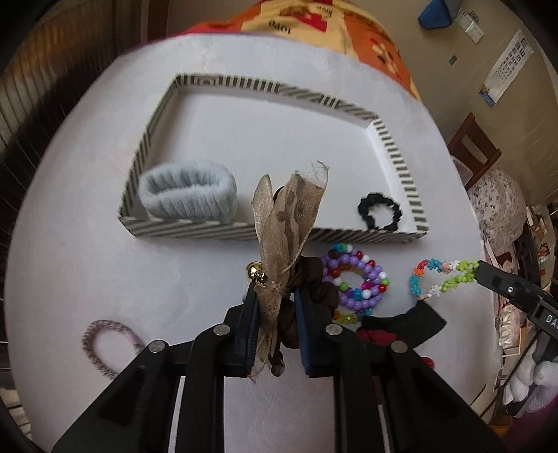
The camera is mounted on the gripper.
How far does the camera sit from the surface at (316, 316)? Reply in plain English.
Roughly 9.0 centimetres.
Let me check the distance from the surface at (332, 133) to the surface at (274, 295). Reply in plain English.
~27.6 centimetres
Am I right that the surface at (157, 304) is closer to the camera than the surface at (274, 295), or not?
nope
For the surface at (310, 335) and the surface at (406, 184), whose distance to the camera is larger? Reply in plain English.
The surface at (406, 184) is further away.
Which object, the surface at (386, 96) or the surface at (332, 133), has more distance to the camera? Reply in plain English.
Farther: the surface at (386, 96)
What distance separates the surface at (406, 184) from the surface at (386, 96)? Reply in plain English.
About 25.8 centimetres.
